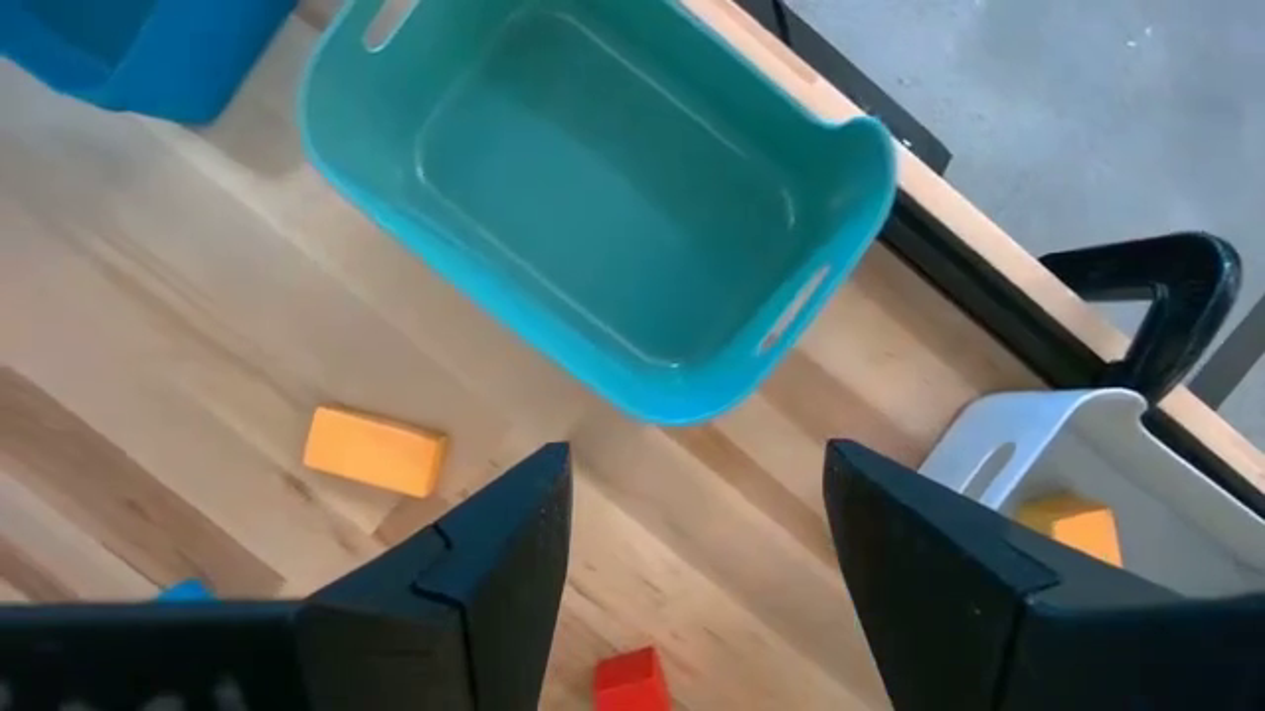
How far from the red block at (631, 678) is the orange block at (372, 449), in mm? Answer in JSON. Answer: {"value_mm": 165}
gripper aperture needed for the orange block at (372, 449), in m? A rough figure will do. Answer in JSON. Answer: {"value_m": 0.03}
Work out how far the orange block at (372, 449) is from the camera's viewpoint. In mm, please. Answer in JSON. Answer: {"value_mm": 306}
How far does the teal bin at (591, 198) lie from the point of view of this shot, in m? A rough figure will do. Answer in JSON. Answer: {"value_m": 0.32}
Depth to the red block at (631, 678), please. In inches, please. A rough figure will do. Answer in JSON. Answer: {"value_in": 12}
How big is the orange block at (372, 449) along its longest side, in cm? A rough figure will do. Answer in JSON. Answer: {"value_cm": 7}
